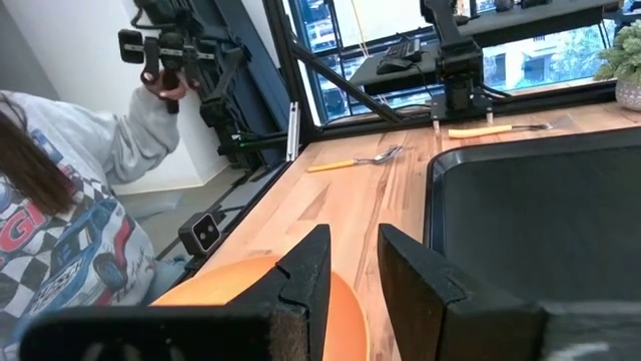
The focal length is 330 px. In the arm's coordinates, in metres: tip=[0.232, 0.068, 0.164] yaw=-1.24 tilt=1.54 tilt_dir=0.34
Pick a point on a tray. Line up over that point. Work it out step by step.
Tray: at (533, 212)
Going straight down, the gripper lands: below the image
Error right in the image ≈ 0.198 m
Error up in the image ≈ 0.245 m
Image right, in the arm's axes = (cos(yaw), sin(yaw)) = (cos(-1.24), sin(-1.24)) = (0.325, -0.946)
Image up, in the arm's axes = (-sin(yaw), cos(yaw)) = (0.946, 0.325)
Move = error right × image right + error up × image up = 0.198 × (0.325, -0.946) + 0.245 × (0.946, 0.325) = (0.296, -0.108) m
Target = tip + move = (0.232, 0.068) + (0.296, -0.108) = (0.528, -0.040) m
Length of the move = √(0.296² + (-0.108)²) = 0.315 m
Lined up before moving (within 0.02 m)? 0.315 ≥ 0.02, so no
